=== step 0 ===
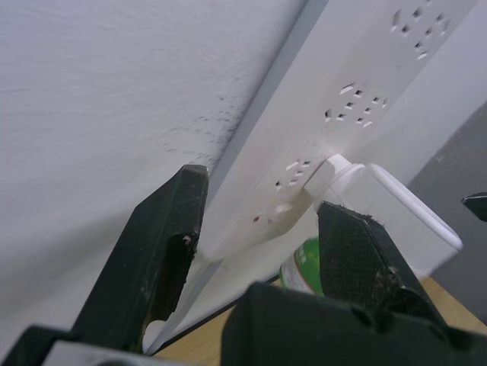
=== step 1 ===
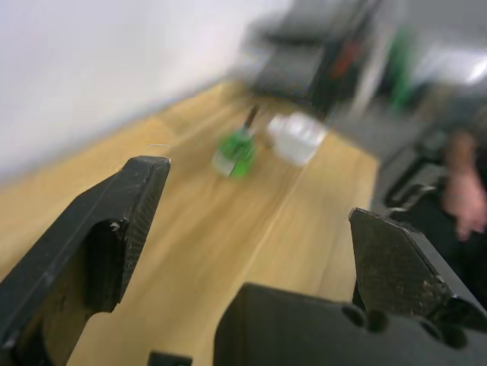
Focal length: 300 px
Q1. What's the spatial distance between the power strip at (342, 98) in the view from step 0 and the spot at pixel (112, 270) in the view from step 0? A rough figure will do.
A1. 13 centimetres

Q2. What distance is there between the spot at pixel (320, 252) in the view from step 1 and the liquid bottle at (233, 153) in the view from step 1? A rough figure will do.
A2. 16 centimetres

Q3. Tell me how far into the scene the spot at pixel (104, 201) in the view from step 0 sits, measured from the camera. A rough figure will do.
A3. 13 centimetres

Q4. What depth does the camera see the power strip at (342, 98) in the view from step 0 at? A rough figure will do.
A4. 15 centimetres

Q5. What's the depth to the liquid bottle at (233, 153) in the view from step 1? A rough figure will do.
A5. 38 centimetres

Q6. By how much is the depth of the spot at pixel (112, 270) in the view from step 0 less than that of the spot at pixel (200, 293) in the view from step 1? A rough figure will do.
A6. 19 centimetres

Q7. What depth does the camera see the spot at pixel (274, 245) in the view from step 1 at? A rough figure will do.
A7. 30 centimetres

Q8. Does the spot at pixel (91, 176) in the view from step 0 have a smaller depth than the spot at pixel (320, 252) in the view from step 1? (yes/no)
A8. yes

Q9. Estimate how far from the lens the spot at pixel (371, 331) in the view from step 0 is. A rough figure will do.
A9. 5 centimetres

